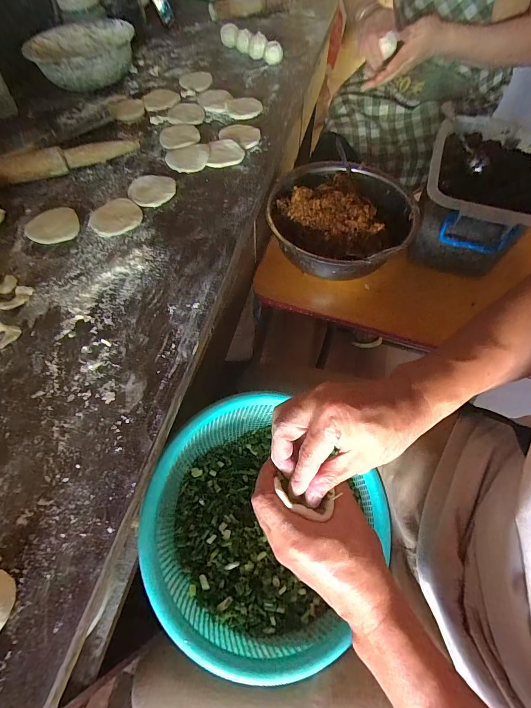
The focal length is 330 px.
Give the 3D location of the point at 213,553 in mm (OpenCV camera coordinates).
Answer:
(-64, 245, 402)

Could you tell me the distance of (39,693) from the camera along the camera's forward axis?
0.232 m

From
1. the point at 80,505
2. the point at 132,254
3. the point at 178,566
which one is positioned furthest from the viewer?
the point at 132,254

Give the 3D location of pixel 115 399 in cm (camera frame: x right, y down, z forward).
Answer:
(-15.7, 4.7, 34.2)

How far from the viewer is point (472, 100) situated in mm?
810

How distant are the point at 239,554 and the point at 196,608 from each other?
6.9 centimetres

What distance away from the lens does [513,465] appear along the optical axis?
349 millimetres

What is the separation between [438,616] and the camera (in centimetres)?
30.2

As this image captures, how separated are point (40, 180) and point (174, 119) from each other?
279 mm

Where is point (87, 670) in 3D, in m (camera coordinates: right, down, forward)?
(-0.201, 0.358, 0.370)

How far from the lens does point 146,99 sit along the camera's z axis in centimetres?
68.7

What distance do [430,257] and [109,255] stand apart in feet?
1.903

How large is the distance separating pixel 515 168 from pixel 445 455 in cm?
57.5

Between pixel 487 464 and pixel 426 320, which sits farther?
pixel 426 320

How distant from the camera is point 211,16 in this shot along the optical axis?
939 millimetres

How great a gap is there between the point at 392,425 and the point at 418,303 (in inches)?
18.48

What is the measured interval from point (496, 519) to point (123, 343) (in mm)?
438

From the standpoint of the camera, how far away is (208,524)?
41.9 centimetres

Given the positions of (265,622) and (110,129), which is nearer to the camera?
(265,622)

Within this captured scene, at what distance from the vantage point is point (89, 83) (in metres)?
0.685

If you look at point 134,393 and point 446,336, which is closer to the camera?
point 134,393

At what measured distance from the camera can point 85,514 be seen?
0.943 feet

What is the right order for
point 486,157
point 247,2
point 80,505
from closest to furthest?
point 80,505, point 486,157, point 247,2
